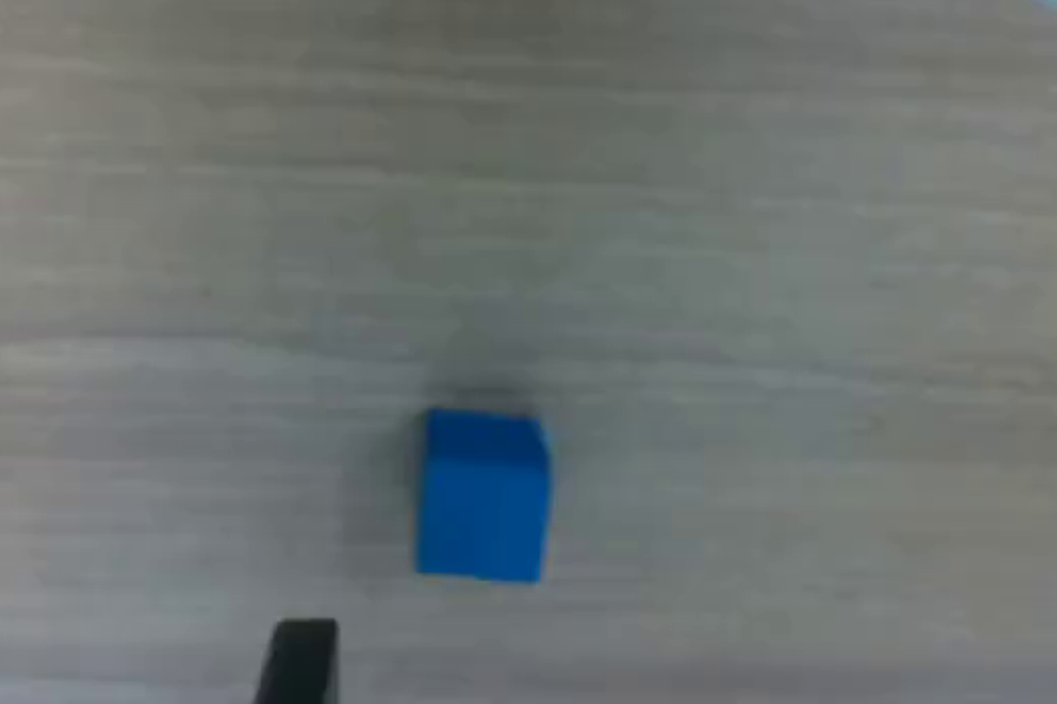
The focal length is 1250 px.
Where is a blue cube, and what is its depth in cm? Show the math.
Pixel: (485, 503)
Edges: (479, 577), (492, 415)
Size in the image = √((492 − 479)² + (577 − 415)²) = 163 px
Physical size ≈ 3.3 cm
Distance = focal length × physical size ÷ size in the image = 1250 × 3.3 ÷ 163 = 25.3 cm
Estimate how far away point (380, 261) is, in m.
0.263
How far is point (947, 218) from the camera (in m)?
0.263
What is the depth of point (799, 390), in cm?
27.3
